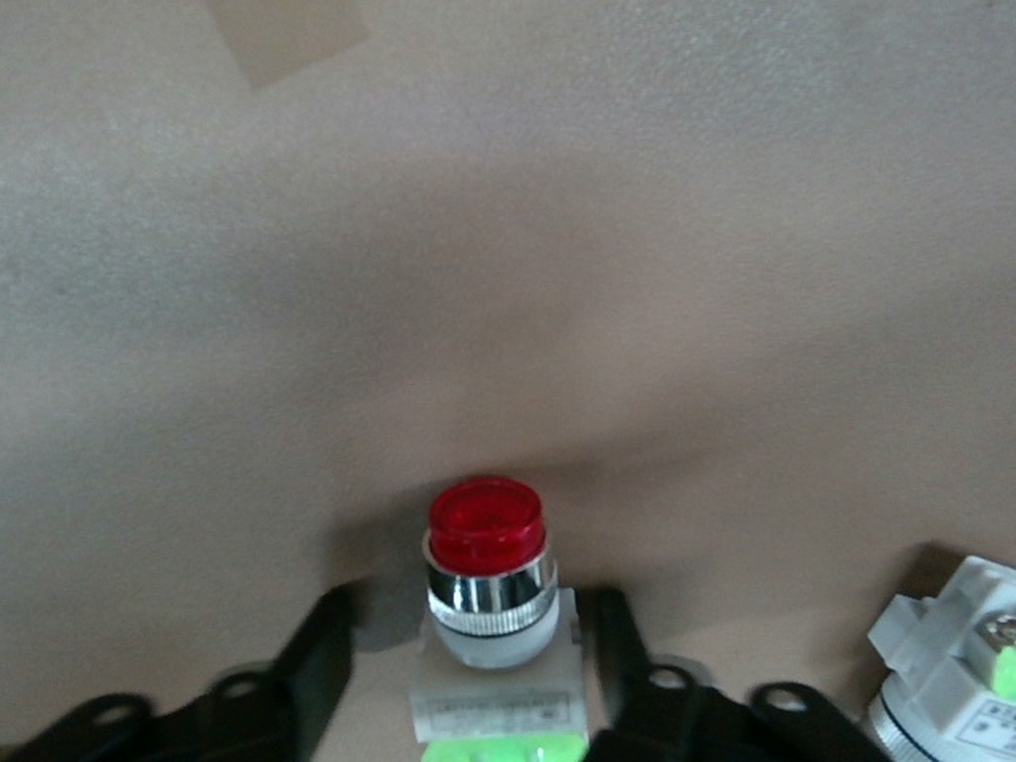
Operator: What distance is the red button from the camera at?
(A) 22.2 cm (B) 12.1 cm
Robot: B
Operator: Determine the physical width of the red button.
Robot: 2.3 cm.
